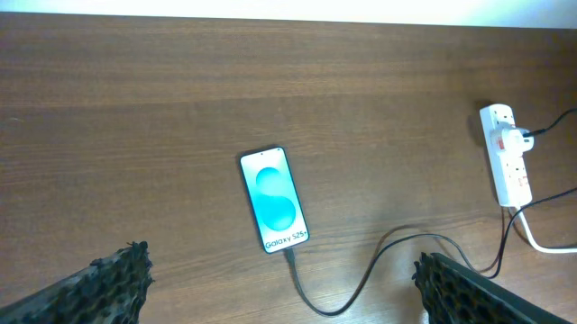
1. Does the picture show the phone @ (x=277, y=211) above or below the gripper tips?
above
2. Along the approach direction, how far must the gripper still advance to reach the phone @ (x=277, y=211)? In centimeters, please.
31.1 centimeters
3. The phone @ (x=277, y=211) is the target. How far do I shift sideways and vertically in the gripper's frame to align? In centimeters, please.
1.9 centimeters left, 20.0 centimeters down
